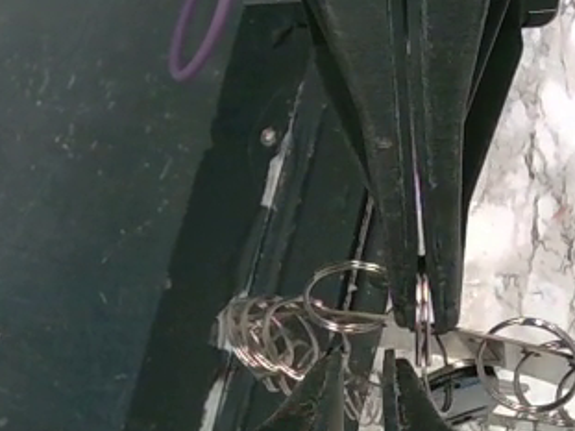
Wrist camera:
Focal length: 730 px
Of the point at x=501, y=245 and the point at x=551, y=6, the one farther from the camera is the point at x=501, y=245.
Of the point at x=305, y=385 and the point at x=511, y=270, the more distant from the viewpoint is the point at x=511, y=270.
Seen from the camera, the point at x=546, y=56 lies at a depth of 17 in.
